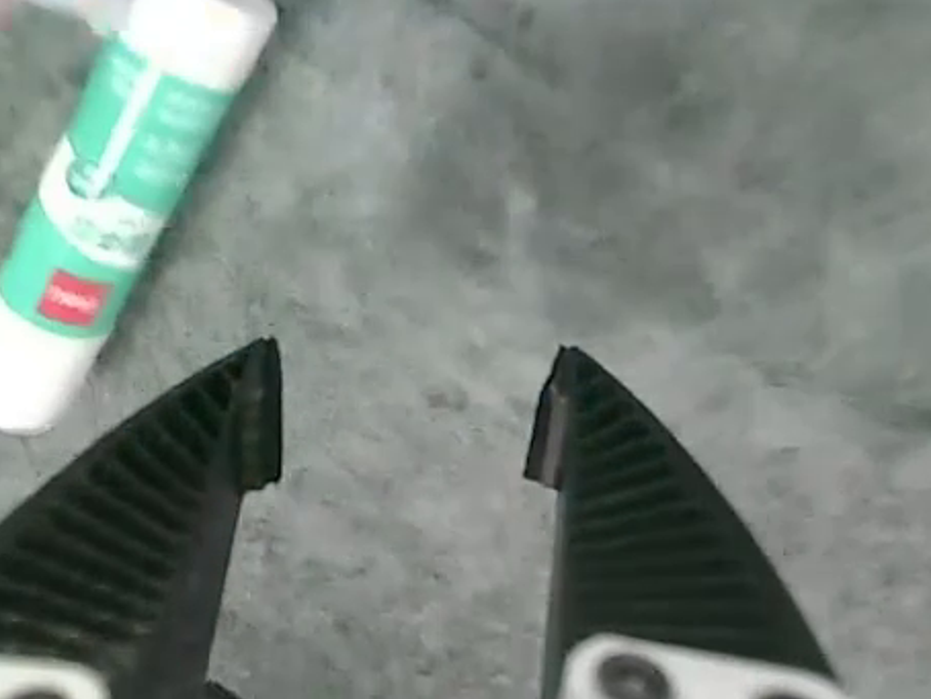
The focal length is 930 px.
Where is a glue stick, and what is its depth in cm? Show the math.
Location: (113, 199)
Opposite edges: (45, 164), (164, 224)
Size in pixels = √((164 - 45)² + (224 - 164)²) = 133 px
Real size ≈ 2.0 cm
Depth = focal length × real size / size in pixels = 930 × 2.0 / 133 = 14.0 cm
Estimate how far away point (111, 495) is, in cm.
9.9
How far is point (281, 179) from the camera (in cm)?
15.4
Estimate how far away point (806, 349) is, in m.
0.164
